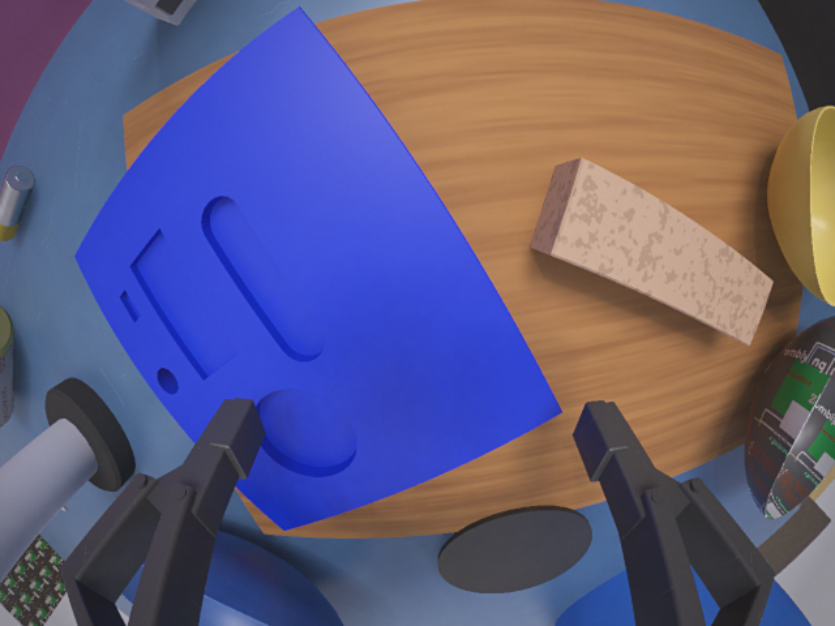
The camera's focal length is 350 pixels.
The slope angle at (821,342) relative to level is 76°.
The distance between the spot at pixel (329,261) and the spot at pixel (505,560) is 20.5 cm.
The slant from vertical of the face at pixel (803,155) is 6°.
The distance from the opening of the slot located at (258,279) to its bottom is 0.6 cm.
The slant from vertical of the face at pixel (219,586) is 12°.
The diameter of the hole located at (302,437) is 4.8 cm.
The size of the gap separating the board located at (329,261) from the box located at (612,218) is 2.0 cm.
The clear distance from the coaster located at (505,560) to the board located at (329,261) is 5.7 cm.
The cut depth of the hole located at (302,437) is 0.7 cm.
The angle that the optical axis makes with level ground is 73°.
